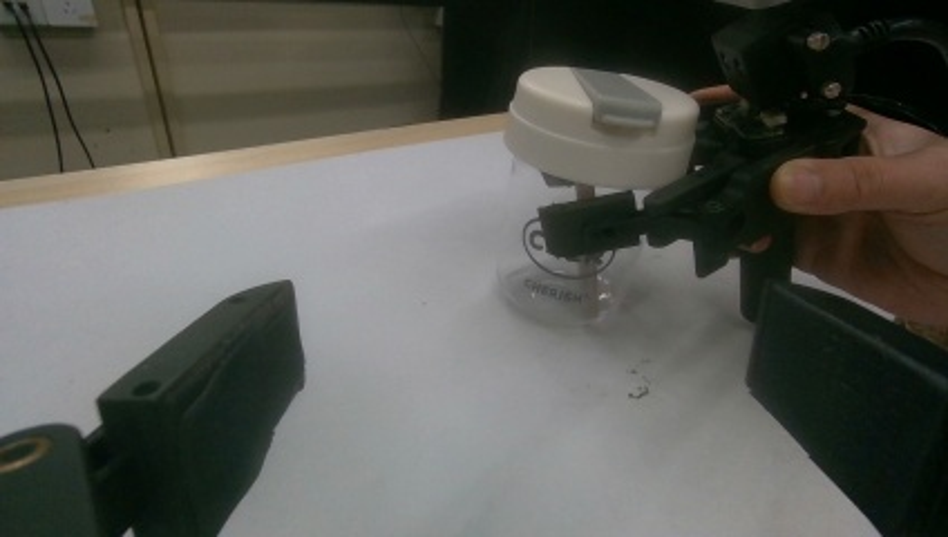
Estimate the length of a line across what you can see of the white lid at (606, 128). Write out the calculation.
True size: about 7.4 cm
Opposite edges: (510, 115), (692, 141)
Size in pixels = sqrt((692 - 510)^2 + (141 - 115)^2) = 184 px
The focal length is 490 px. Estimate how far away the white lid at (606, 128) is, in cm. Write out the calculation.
Distance from the camera = focal length * true size / size in pixels = 490 * 7.4 / 184 = 19.7 cm
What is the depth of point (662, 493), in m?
0.18
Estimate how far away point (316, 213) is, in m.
0.32
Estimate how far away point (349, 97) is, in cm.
160.7
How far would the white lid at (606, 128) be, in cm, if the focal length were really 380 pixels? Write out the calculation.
Distance from the camera = focal length * true size / size in pixels = 380 * 7.4 / 184 = 15.3 cm
